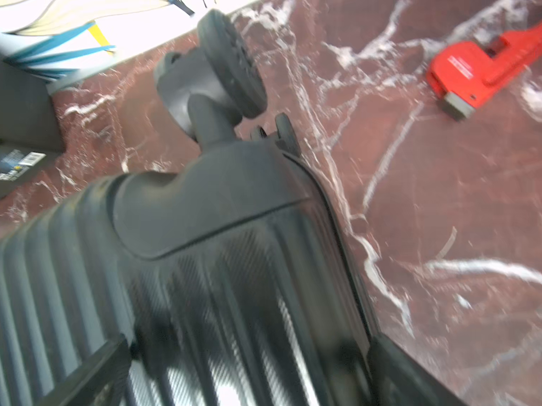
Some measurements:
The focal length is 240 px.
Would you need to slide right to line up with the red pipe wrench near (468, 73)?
yes
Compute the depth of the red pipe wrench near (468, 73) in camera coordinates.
Estimated at 22 centimetres.
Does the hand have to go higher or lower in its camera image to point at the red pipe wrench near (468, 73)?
Up, in its own frame.
